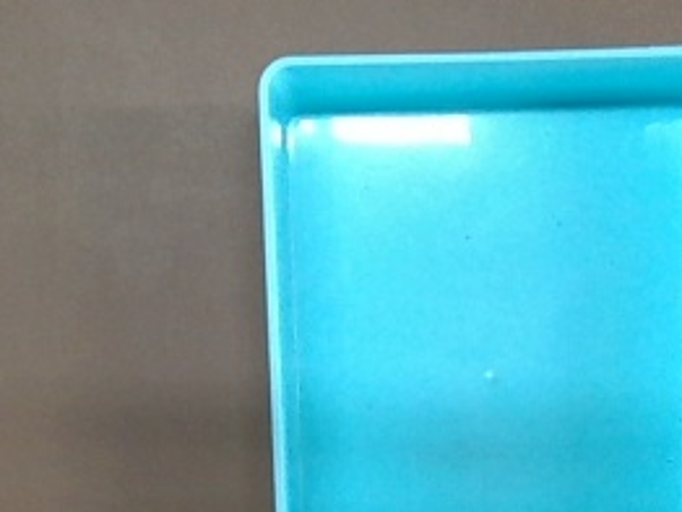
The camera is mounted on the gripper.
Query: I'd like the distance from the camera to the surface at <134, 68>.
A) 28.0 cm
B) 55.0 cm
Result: B
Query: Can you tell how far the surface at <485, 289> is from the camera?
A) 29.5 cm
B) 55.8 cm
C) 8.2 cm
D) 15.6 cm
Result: B
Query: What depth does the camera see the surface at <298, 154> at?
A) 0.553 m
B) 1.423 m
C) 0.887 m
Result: A
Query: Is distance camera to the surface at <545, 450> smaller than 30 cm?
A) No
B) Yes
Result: A
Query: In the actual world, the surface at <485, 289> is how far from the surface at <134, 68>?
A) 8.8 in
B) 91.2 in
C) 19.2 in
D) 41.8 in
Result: A
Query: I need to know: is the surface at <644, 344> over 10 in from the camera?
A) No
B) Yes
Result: B
